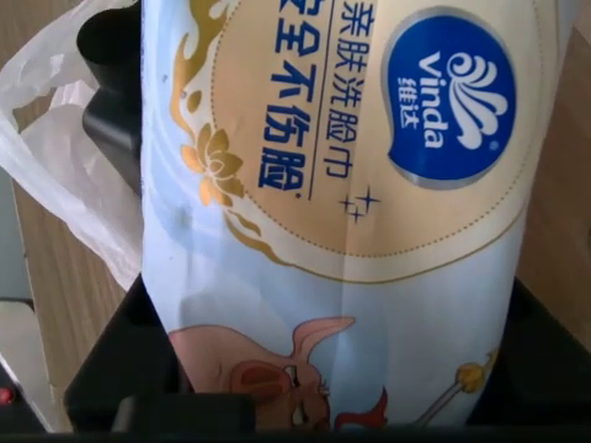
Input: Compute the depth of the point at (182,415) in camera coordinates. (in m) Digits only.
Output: 0.061
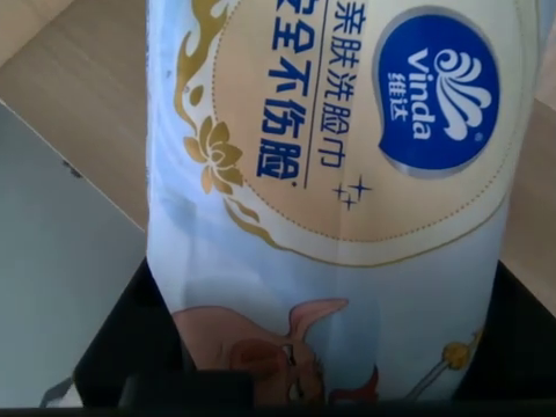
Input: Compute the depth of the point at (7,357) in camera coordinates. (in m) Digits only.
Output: 1.110
